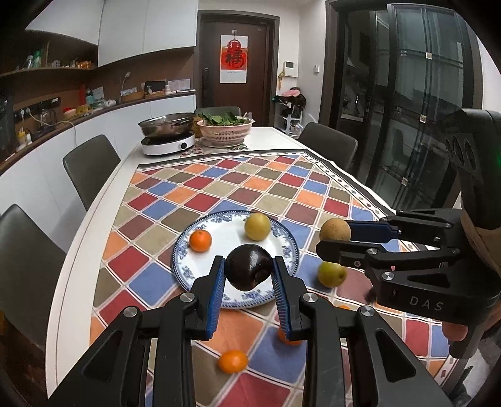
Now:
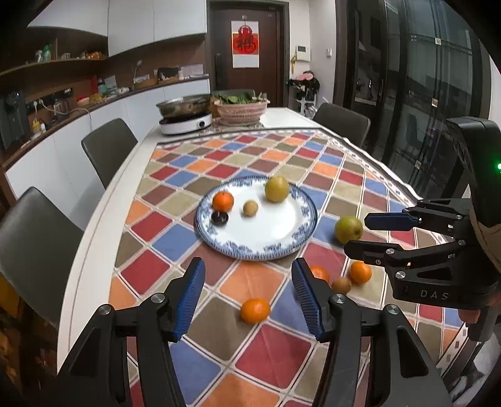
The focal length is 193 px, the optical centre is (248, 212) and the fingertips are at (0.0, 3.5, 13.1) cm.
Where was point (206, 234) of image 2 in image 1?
[182, 278]
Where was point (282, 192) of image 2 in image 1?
[262, 230]
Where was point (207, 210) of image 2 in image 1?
[184, 250]
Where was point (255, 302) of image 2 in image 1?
[232, 354]
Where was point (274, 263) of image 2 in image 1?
[252, 311]
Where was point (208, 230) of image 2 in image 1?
[185, 273]
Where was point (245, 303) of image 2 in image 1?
[223, 355]
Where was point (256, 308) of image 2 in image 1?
[233, 361]
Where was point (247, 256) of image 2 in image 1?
[224, 304]
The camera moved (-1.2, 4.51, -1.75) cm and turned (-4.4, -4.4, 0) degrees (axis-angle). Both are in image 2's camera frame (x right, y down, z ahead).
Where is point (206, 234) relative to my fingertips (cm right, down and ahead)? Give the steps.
Same point in image 1: (182, 278)
Lens distortion: too large to triangulate
Depth by eye: about 30.5 cm
Right of the camera: about -6.8 cm
Down from the camera: about 3.5 cm
Offset = (right, down, depth) - fingertips = (-6.8, 3.5, 30.5) - (0.0, 3.5, 13.1) = (-6.8, 0.0, 17.4) cm
If I closed now, would that point be between the fingertips? no
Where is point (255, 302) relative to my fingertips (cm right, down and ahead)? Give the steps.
Same point in image 1: (232, 354)
Lens distortion: too large to triangulate
Depth by eye: about 20.5 cm
Right of the camera: about 0.8 cm
Down from the camera: about 10.3 cm
Offset = (right, down, depth) - fingertips = (0.8, 10.3, 20.5) - (0.0, 3.5, 13.1) = (0.8, 6.8, 7.4) cm
If I closed now, would that point be between the fingertips? no
